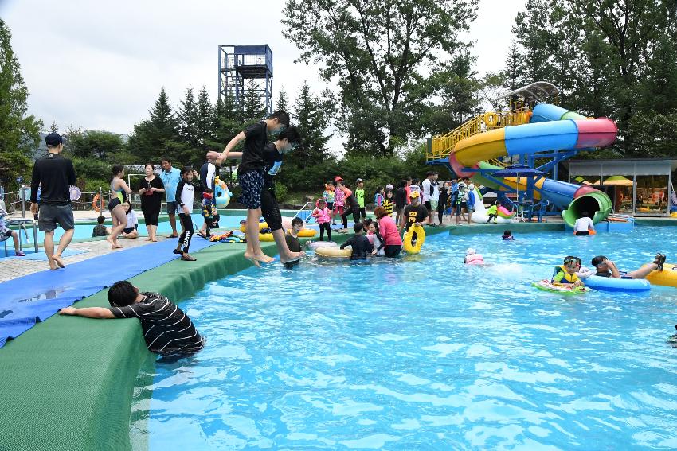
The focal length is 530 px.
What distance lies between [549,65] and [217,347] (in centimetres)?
3454

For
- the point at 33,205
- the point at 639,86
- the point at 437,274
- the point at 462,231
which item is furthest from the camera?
the point at 639,86

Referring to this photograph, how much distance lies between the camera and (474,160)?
71.0ft

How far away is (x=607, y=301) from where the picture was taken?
7.63 metres

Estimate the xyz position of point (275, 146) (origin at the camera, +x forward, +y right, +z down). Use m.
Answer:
(5.14, -0.62, -0.77)

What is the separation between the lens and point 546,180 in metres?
21.4

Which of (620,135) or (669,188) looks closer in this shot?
(669,188)

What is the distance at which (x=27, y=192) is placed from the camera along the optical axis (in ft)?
71.3

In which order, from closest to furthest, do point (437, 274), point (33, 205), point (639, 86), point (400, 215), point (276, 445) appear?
point (276, 445) < point (33, 205) < point (437, 274) < point (400, 215) < point (639, 86)

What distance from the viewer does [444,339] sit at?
588 centimetres

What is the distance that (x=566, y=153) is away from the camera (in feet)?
68.1

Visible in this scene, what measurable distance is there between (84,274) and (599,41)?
1319 inches

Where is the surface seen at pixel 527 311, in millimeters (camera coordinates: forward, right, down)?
(7184, 2570, 1169)

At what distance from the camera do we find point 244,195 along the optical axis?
509 centimetres

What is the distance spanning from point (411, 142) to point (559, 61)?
11042mm

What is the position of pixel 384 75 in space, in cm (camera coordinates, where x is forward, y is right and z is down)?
(3800, 329, -1076)

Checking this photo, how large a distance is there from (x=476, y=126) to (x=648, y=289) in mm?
17581

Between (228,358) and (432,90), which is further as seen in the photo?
(432,90)

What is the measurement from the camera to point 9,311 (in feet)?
15.4

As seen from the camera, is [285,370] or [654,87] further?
[654,87]

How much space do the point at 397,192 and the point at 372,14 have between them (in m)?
25.2

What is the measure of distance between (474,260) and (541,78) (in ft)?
90.6

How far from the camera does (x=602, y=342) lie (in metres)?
5.76
